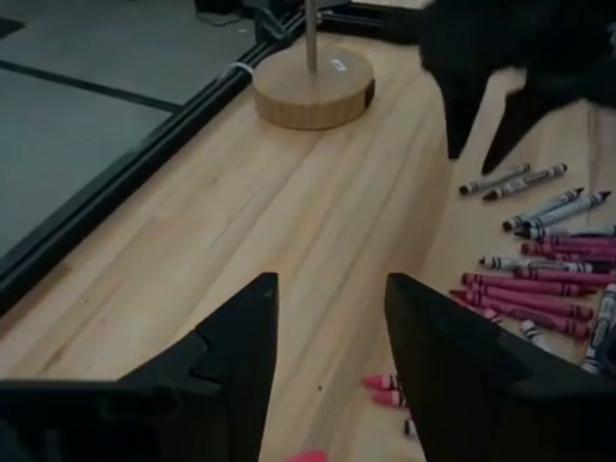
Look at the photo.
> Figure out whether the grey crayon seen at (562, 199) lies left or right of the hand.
Hmm, right.
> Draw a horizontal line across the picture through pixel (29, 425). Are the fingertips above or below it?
The fingertips appear above pixel (29, 425) in the picture.
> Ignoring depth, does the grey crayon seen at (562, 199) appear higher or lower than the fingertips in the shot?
The grey crayon seen at (562, 199) is higher in the shot.
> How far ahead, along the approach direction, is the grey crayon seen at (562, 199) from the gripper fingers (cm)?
Close to 27.1 centimetres.
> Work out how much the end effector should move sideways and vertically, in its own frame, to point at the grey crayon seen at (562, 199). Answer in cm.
Move 22.1 centimetres right and 6.1 centimetres down.
